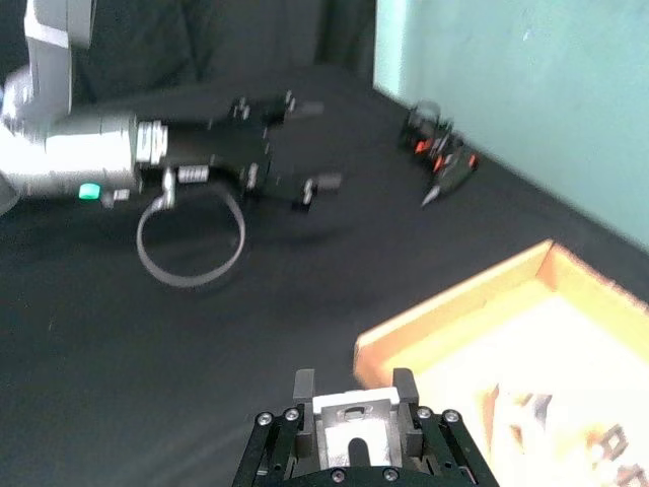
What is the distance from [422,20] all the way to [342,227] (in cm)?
73.4

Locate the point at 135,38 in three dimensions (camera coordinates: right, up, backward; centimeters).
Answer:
(-32.6, 35.8, -68.6)

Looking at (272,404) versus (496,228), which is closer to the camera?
(272,404)

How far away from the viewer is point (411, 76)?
101.1 centimetres

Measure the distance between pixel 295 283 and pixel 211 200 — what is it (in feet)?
0.502

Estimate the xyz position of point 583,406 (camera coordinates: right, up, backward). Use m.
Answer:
(0.182, -0.113, -0.276)

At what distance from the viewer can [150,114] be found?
60.9 cm

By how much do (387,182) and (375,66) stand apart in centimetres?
66.5

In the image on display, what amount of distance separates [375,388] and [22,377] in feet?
0.832

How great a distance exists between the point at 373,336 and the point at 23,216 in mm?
387

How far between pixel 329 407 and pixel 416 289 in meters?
0.222

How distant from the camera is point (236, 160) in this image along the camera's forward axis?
11.59 inches

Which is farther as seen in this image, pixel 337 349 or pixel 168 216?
pixel 168 216

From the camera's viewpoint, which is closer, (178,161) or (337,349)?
(178,161)

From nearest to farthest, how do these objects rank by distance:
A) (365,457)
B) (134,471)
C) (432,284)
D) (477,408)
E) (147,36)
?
(365,457), (134,471), (477,408), (432,284), (147,36)

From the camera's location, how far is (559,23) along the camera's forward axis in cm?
65.6

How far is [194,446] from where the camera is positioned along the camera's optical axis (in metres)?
0.254

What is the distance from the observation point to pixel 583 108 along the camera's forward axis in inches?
26.15

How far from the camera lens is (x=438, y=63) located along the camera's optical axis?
915mm

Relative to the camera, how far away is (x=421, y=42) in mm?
938

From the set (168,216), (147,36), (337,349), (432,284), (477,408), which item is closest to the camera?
(477,408)

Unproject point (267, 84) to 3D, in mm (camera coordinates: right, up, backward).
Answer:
(-98, 278, -693)

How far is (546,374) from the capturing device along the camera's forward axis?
0.964 ft
